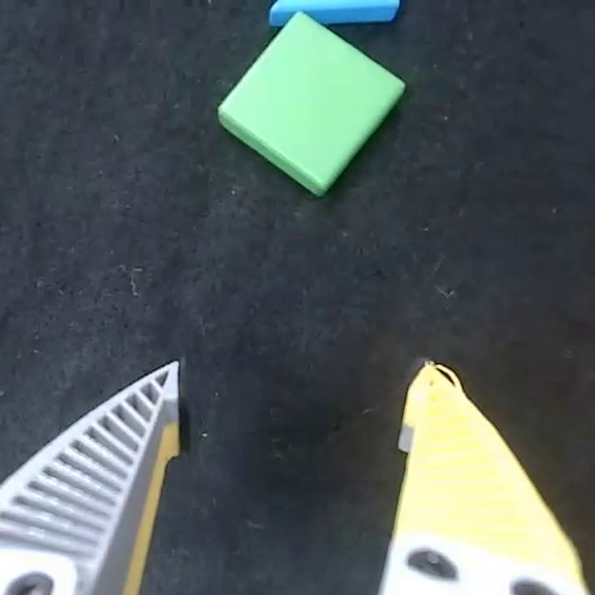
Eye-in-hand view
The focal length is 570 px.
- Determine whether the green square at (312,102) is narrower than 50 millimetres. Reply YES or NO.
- YES
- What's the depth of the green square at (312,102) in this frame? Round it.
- I'd say 0.15 metres.
